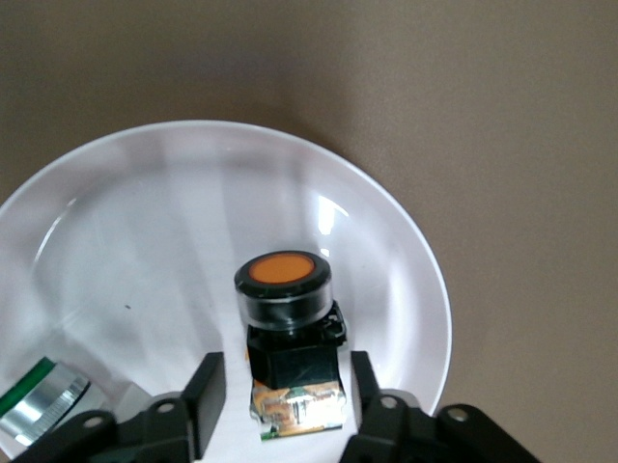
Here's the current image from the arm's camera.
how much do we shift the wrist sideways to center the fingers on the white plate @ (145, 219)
Left by 2.0 inches
